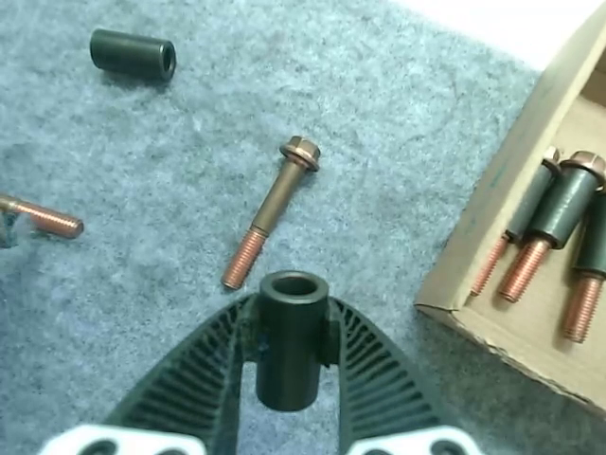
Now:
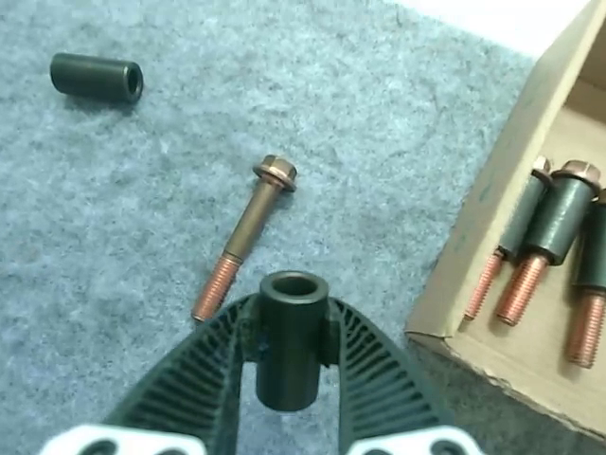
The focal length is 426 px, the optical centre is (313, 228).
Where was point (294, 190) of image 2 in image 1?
[317, 169]
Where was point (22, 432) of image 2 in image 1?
[71, 378]
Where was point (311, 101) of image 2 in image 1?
[335, 84]
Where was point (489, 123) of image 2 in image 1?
[504, 111]
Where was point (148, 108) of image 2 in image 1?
[180, 86]
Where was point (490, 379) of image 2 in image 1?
[489, 348]
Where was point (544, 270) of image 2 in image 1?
[546, 253]
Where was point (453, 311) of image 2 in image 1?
[460, 287]
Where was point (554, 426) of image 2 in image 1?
[544, 391]
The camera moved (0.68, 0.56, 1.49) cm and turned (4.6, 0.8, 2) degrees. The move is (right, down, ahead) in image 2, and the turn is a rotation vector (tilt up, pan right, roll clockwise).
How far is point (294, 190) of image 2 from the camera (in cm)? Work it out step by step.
Same point in image 1: (317, 169)
Lens distortion: small
Without the rotation = (317, 169) rotated by (-4.6, -0.8, -2) degrees = (310, 204)
Shift in x = 310 - 294 = 16 px
Pixels from centre = 310 - 313 = -3 px
Depth = (focal length * move right - pixels from centre * move ahead) / shift = (426 * 0.68 - (-3) * 1.49) / 16 = (289.68 - (-4.47)) / 16 = 294.15 / 16 = 18.4 cm
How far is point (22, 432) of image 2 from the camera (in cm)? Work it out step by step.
Same point in image 1: (71, 378)
Lens distortion: small
Without the rotation = (71, 378) rotated by (-4.6, -0.8, -2) degrees = (61, 428)
Shift in x = 61 - 22 = 39 px
Pixels from centre = 61 - 313 = -252 px
Depth = (focal length * move right - pixels from centre * move ahead) / shift = (426 * 0.68 - (-252) * 1.49) / 39 = (289.68 - (-375.48)) / 39 = 665.16 / 39 = 17.1 cm
